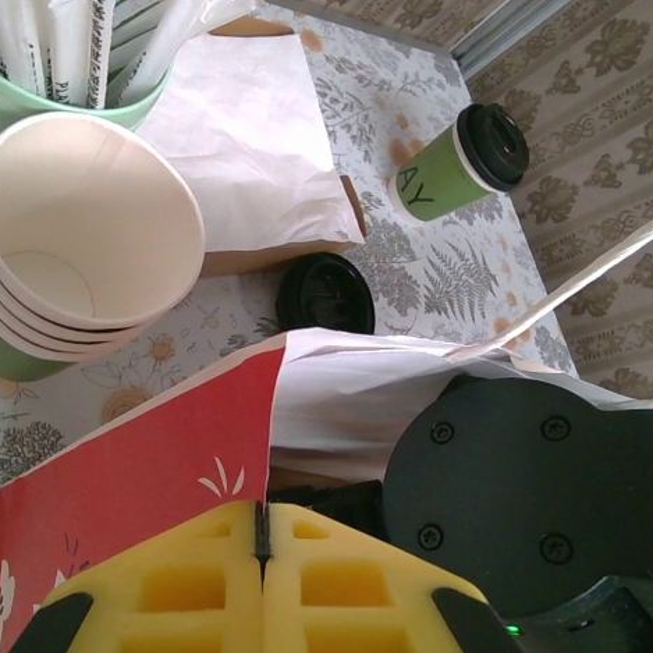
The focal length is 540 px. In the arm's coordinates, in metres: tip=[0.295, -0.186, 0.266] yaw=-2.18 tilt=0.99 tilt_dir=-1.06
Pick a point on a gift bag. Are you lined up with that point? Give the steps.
Gift bag: pixel (130, 469)
Where the gripper would land if it went straight down: (62, 547)
Offset right in the picture: about 0.001 m
Offset up in the picture: about 0.020 m
Picture right, in the arm's axes = (cos(yaw), sin(yaw)) = (cos(-2.18), sin(-2.18)) = (-0.572, -0.820)
Picture up, in the arm's axes = (-sin(yaw), cos(yaw)) = (0.820, -0.572)
Move = offset right * picture right + offset up * picture up = 0.001 * (-0.572, -0.820) + 0.020 * (0.820, -0.572) = (0.016, -0.012) m
Target = tip + move = (0.295, -0.186) + (0.016, -0.012) = (0.311, -0.198) m
Distance to move = sqrt(0.016^2 + (-0.012)^2) = 0.02000 m
Lined up (within 0.02 m)? 0.02000 >= 0.02, so no
